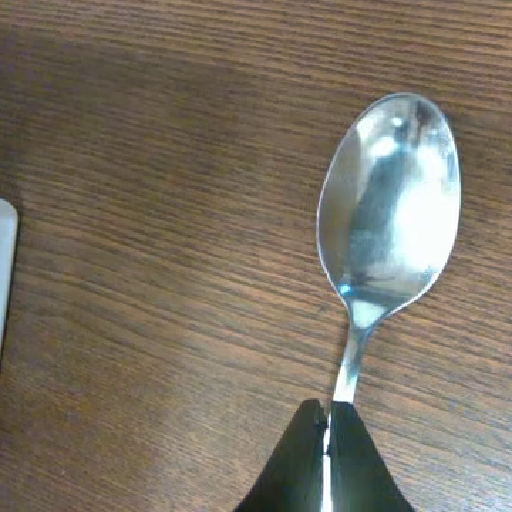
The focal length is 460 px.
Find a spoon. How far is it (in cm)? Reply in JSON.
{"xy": [388, 206], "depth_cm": 13.7}
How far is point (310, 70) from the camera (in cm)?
15.1
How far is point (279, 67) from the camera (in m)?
0.153
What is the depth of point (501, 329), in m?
0.139
